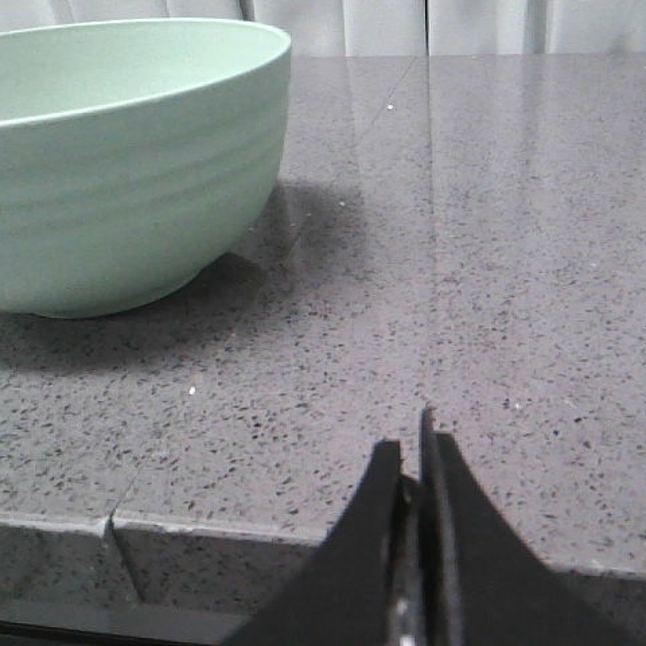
### need to line the fingers up with the bowl at x=112, y=176, which way, left or right?
Left

### how much further forward from fingertips to the bowl at x=112, y=176
Roughly is fine. Say it as you would aloud.
Eleven centimetres

